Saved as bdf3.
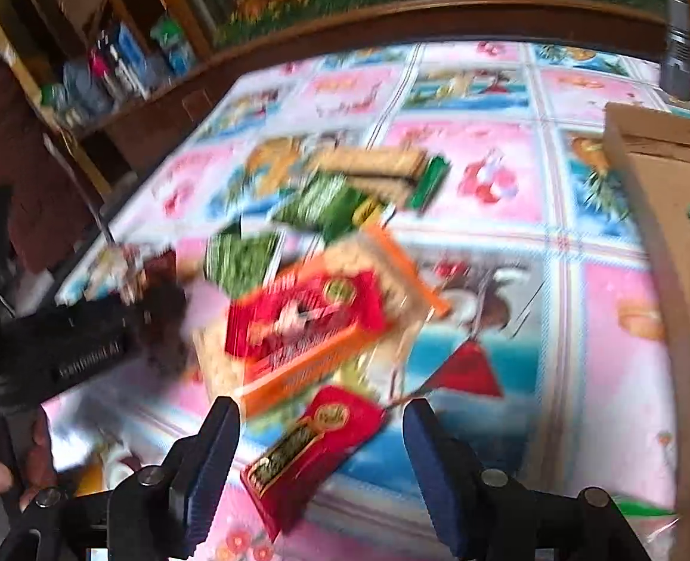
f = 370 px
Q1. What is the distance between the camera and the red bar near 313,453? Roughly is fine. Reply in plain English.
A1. Relative to the camera, the red bar near 313,453 sits at a depth of 126 mm.

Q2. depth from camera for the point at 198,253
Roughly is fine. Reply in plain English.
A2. From where the picture was taken, the point at 198,253 is about 265 mm away.

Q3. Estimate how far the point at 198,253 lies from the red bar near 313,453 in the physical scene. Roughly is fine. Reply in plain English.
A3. Taking depth into account, the red bar near 313,453 and the point at 198,253 are 192 mm apart.

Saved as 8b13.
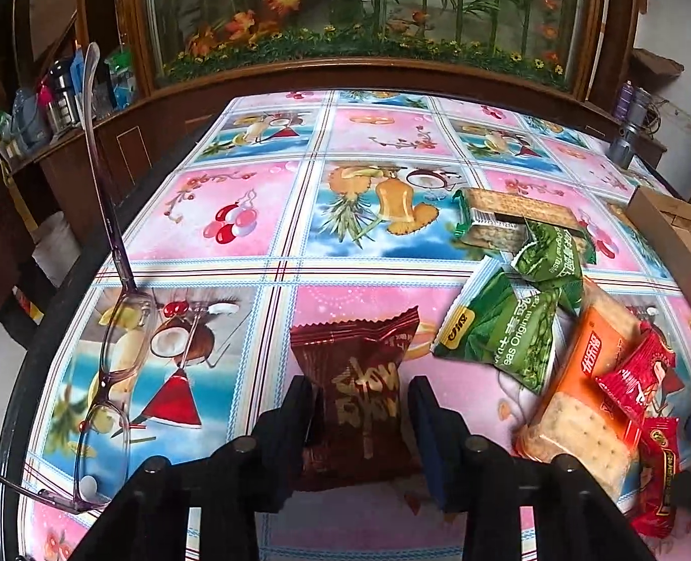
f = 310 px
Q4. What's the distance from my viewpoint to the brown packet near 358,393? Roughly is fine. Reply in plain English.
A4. The z-distance from the camera to the brown packet near 358,393 is 93 mm.

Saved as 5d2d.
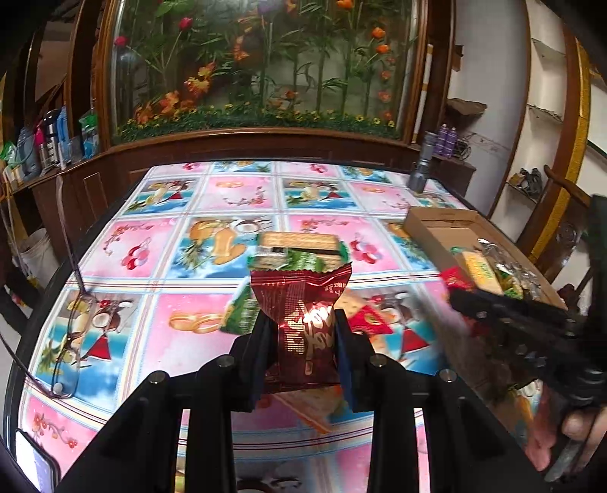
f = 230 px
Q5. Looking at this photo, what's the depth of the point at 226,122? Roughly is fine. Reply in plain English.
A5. Relative to the camera, the point at 226,122 sits at a depth of 1030 mm.

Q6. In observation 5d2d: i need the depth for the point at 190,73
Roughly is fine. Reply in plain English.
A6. Measured from the camera, the point at 190,73 is 793 mm away.

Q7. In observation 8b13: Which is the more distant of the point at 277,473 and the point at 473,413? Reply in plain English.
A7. For the point at 277,473 versus the point at 473,413, the deeper object is the point at 473,413.

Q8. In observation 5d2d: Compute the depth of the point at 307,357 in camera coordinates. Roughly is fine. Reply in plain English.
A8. The range from the camera to the point at 307,357 is 93 mm.

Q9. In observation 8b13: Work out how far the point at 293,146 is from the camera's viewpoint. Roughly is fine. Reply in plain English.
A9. The point at 293,146 sits 295 mm from the camera.

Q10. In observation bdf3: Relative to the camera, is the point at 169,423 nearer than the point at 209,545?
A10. No.

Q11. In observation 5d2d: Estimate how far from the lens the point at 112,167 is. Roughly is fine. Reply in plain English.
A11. The scene depth at the point at 112,167 is 887 mm.

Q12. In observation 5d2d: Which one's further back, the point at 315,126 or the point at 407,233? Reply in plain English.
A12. Between the point at 315,126 and the point at 407,233, the greater distance from the camera belongs to the point at 315,126.

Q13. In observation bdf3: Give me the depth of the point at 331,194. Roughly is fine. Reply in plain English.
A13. From the lens, the point at 331,194 is about 204 mm away.

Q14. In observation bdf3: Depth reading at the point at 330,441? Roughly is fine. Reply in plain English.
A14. From where the picture was taken, the point at 330,441 is about 130 mm away.

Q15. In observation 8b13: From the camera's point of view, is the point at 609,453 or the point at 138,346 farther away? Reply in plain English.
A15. Between the point at 138,346 and the point at 609,453, the object deeper in the scene is the point at 138,346.

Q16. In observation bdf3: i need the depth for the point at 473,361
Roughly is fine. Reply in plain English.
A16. The point at 473,361 lies at roughly 150 mm from the camera.

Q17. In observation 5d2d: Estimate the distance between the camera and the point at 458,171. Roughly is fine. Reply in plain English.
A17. The z-distance from the camera to the point at 458,171 is 1278 mm.

